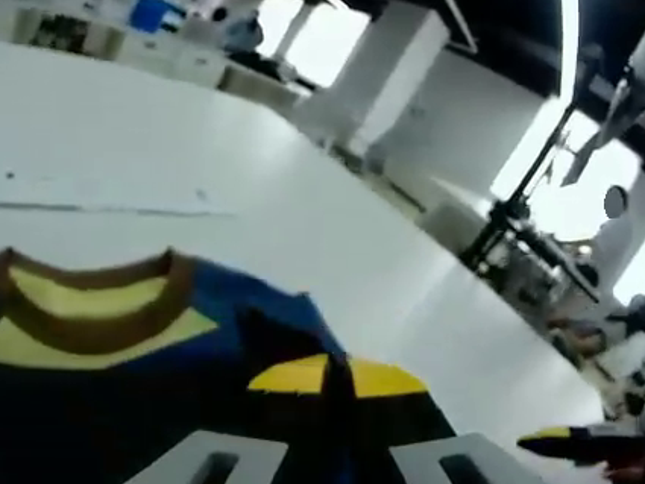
Question: Determine the distance from point (541, 94) to point (242, 339). Measure in centimetres. Just the number.
Answer: 502.0

Question: How far is point (103, 20) from where the picture was taken? Measure in centimetres. Just the number.
Answer: 127.1

Question: Find a white strip and give the pixel.
Answer: (79, 191)

